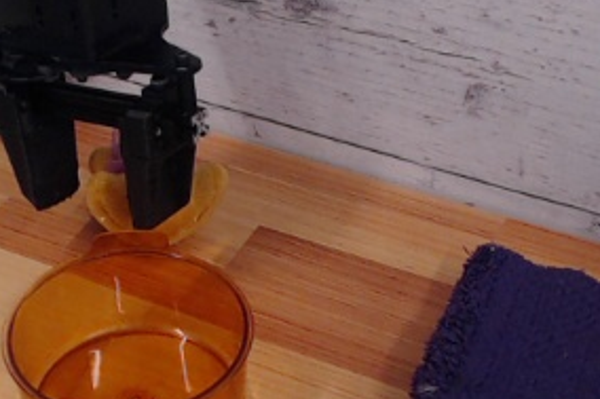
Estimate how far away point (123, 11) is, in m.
0.460
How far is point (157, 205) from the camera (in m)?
0.470
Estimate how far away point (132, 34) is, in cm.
46.7
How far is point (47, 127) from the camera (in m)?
0.514
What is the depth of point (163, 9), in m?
0.478
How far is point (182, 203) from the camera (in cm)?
49.0
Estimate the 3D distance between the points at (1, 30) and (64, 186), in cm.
6.5
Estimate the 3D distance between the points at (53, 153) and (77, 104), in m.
0.034
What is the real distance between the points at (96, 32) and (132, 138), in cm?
3.9
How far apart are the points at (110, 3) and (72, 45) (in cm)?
2.0
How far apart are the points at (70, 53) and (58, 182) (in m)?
0.068
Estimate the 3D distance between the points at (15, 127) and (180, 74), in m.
0.079
